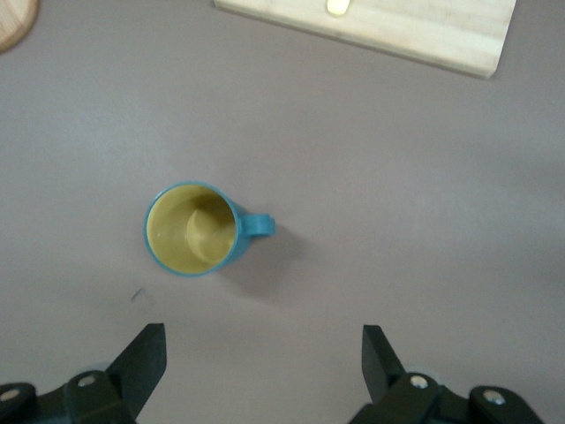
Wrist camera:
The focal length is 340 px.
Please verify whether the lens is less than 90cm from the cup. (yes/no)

yes

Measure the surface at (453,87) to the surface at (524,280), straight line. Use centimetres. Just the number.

22.4

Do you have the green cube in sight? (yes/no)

no

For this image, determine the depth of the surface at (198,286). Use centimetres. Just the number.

38.4

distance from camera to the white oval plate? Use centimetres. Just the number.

white oval plate not visible

